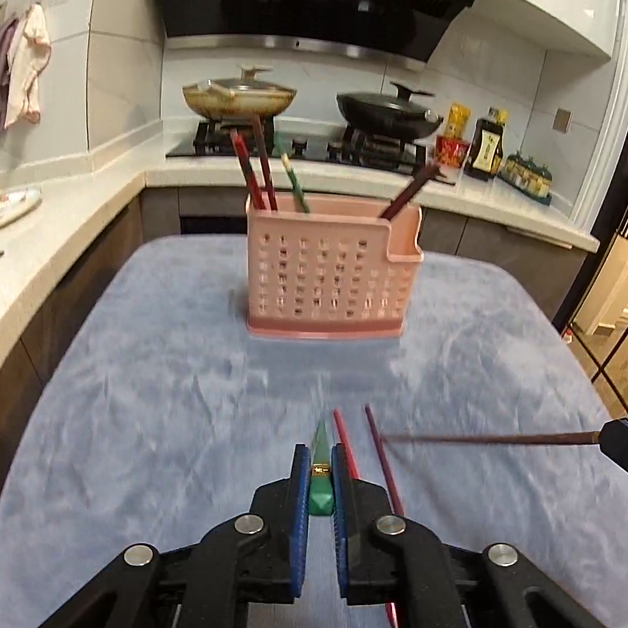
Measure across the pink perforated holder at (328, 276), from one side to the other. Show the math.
Physical span ≈ 15.7 cm
Opposite edges: (330, 337), (336, 197)
Apparent span = √((336 - 330)² + (337 - 197)²) = 140 px
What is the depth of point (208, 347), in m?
0.377
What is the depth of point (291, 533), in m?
0.079
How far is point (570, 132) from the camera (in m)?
0.873
